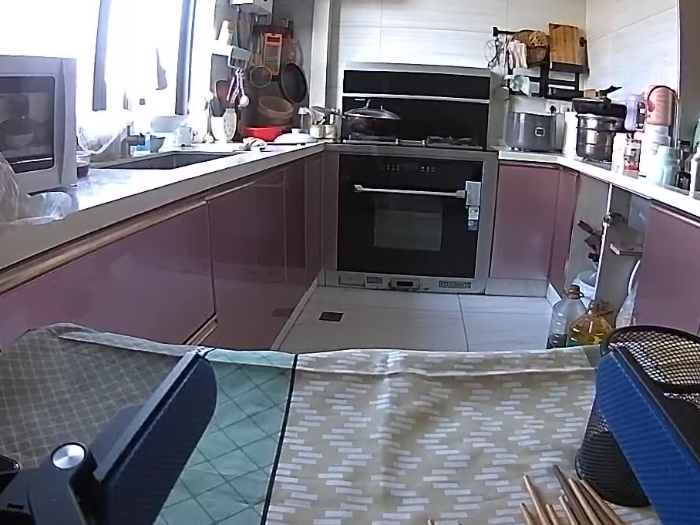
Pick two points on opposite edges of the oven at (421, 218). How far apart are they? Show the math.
Physical size ≈ 80.9 cm
Endpoints: (336, 215), (491, 222)
Size in pixels = √((491 − 336)² + (222 − 215)²) = 155 px
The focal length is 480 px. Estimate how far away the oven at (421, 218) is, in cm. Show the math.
Distance = focal length × physical size / size in pixels = 480 × 80.9 / 155 = 250.5 cm
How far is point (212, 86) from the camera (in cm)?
215.9
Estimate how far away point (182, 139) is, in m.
1.876
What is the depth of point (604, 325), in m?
1.599
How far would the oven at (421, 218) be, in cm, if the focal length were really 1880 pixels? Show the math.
Distance = focal length × physical size / size in pixels = 1880 × 80.9 / 155 = 981.2 cm
